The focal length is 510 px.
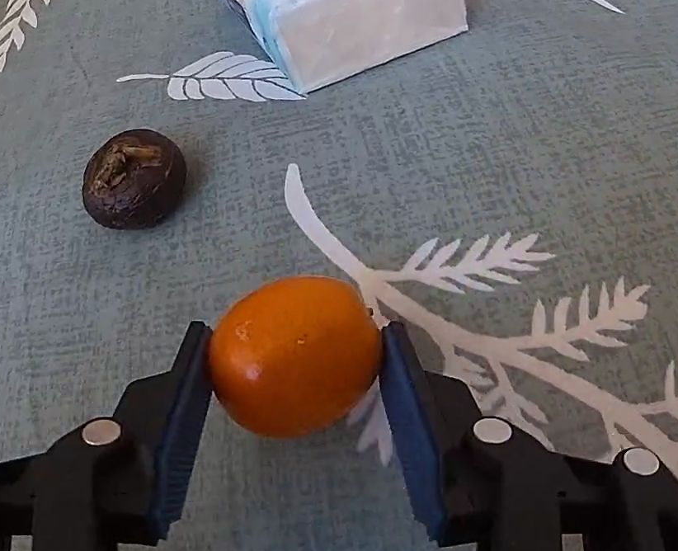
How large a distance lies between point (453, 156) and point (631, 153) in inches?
2.81

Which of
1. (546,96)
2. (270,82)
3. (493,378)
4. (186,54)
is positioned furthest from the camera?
(186,54)

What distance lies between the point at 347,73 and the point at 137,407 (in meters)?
0.169

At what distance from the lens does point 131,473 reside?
7.4 cm

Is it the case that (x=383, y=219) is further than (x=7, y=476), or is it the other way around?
(x=383, y=219)

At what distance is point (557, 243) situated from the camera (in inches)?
6.03

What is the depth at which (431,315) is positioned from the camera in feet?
0.480

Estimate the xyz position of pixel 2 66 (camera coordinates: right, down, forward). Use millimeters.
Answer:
(-237, -143, 279)

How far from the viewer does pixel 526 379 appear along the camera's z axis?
0.132 metres

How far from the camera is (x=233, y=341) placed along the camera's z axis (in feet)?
0.357

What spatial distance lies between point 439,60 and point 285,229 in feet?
0.349

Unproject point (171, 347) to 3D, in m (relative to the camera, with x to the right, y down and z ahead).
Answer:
(-0.052, 0.024, 0.153)

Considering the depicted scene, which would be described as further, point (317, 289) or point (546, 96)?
point (546, 96)

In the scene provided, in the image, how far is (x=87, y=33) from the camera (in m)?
0.277

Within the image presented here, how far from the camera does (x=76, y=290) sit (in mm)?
170

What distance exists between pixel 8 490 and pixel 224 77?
20.6 centimetres

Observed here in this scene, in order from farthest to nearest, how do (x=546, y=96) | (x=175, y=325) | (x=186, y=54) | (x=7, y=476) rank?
1. (x=186, y=54)
2. (x=546, y=96)
3. (x=175, y=325)
4. (x=7, y=476)

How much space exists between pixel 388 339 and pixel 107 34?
10.88 inches

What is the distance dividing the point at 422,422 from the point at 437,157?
0.115 m

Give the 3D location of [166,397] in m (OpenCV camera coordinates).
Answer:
(-0.033, 0.024, 0.093)

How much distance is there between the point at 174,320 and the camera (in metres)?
0.158

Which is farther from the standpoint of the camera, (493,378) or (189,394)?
(493,378)

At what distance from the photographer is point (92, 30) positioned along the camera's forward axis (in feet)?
0.910
